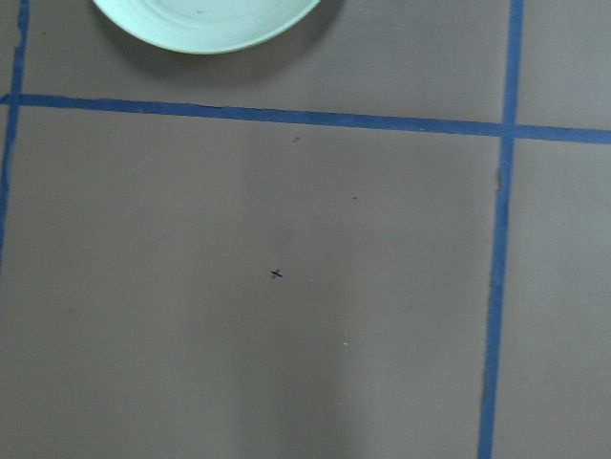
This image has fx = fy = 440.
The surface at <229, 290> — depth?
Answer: The estimated depth of the surface at <229, 290> from the camera is 0.350 m.
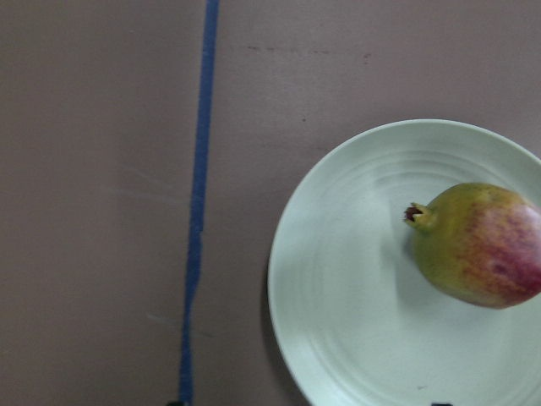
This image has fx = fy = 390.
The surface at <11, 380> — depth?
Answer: The estimated depth of the surface at <11, 380> from the camera is 0.265 m.
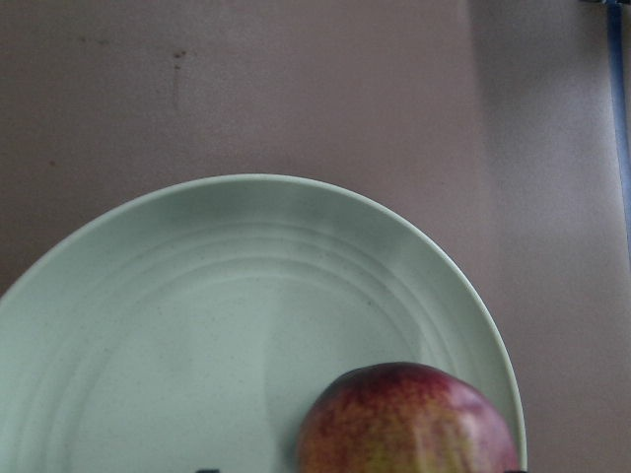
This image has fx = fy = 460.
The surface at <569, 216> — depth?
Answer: The estimated depth of the surface at <569, 216> from the camera is 0.274 m.
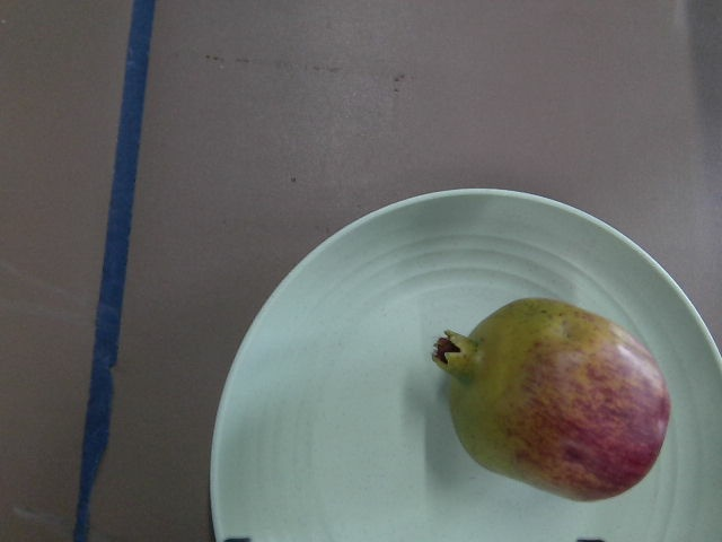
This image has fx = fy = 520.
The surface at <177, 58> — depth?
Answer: The estimated depth of the surface at <177, 58> from the camera is 0.252 m.
